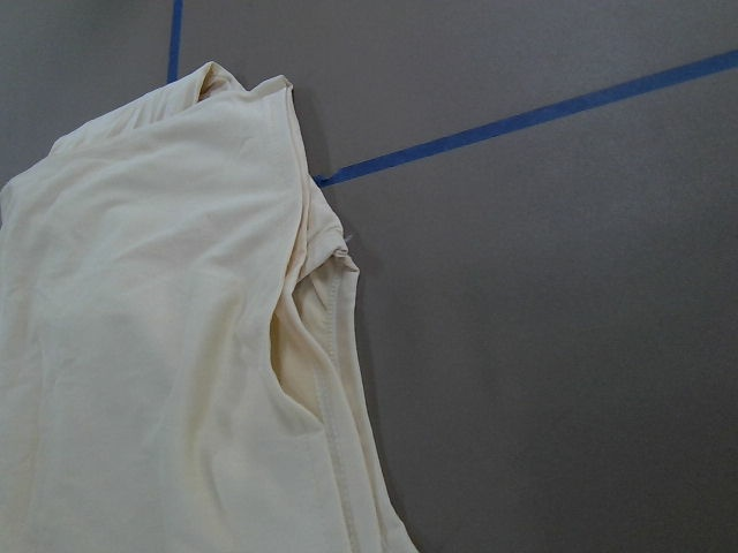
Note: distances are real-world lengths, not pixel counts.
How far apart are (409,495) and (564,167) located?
0.188 meters

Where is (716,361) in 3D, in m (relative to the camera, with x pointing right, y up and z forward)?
(0.150, -0.037, 0.230)

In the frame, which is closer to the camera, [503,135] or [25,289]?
[503,135]

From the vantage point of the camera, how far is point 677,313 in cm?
24.2

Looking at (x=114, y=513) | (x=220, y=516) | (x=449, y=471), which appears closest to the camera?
(x=449, y=471)

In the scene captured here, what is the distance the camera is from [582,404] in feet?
0.799

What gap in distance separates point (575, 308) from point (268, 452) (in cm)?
17.6

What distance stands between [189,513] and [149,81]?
13.72 inches

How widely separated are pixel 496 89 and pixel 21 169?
41.8cm

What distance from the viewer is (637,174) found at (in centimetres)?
27.1

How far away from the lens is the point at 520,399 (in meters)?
0.254

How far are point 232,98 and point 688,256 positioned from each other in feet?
1.010

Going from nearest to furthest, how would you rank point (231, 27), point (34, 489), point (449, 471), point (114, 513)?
point (449, 471), point (114, 513), point (34, 489), point (231, 27)

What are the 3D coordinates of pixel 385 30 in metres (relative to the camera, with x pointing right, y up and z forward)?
(0.011, 0.169, 0.369)

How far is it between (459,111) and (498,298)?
123 mm

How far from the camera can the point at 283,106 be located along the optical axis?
1.195 feet

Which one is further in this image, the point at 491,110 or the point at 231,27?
the point at 231,27

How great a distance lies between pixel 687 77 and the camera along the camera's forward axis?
279mm

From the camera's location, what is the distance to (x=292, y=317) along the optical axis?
29.3cm

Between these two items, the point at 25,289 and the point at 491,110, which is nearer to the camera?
the point at 491,110

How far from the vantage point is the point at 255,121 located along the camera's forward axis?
0.369 m

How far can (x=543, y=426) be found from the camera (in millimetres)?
247

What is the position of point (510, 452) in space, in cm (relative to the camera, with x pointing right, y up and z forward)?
(6.5, -8.3, 24.8)
